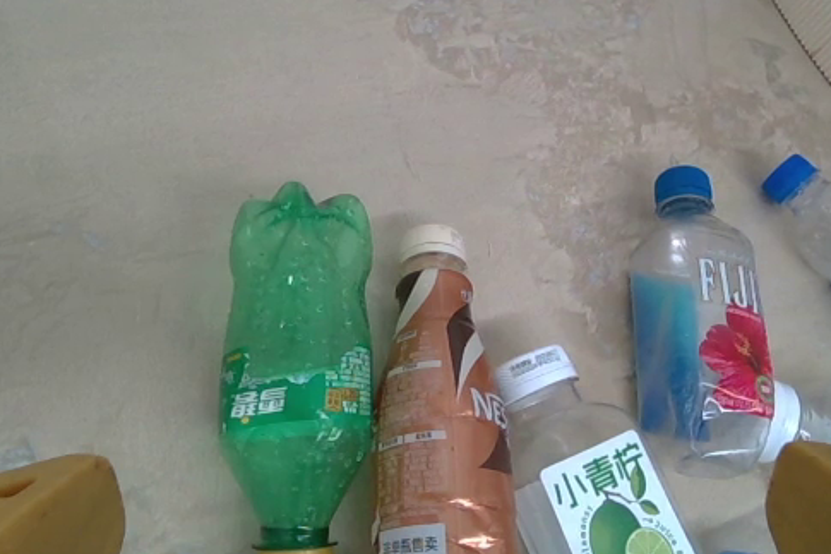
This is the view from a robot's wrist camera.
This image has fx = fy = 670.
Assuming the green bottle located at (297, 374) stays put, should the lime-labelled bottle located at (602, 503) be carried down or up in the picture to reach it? up
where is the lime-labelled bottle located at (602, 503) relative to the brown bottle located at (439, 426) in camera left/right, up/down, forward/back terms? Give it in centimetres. 6.8 right; 3.8 down; 1.9 forward
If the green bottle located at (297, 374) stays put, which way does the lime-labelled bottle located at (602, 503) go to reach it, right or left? left
